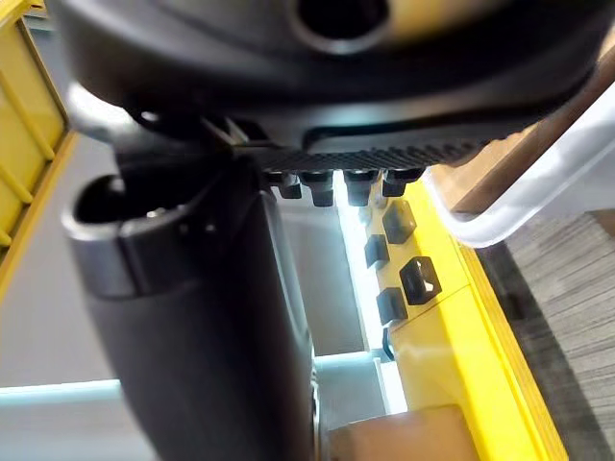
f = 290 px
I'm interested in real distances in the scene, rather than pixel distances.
[request] Kindly provide the distance between pixel (533, 339) and pixel (387, 340).
[reply] 0.412 m
[request] Pixel (387, 340) or pixel (399, 78): which one is nearer the camera?
[reply] Pixel (399, 78)
[request] How far does the camera sit from pixel (219, 127)?
[reply] 0.056 m
[request] More than 1 m between the camera and pixel (469, 317)? Yes or no?
[reply] No
